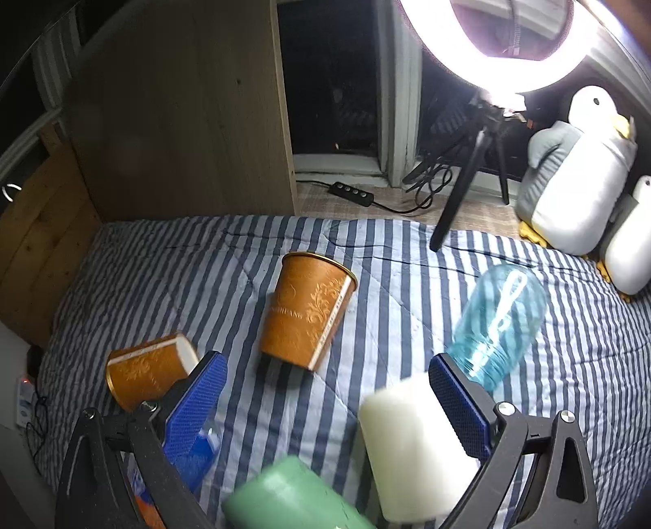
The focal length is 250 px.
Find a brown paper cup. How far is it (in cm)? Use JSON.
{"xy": [308, 310], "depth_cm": 19.2}
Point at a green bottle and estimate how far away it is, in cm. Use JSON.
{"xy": [293, 495], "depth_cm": 11.2}
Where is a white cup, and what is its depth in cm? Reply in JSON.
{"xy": [415, 444], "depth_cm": 12.0}
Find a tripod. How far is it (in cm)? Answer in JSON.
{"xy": [481, 140], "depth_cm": 21.6}
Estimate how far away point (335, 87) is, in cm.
30.5
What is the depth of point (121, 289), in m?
0.303
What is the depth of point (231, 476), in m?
0.163
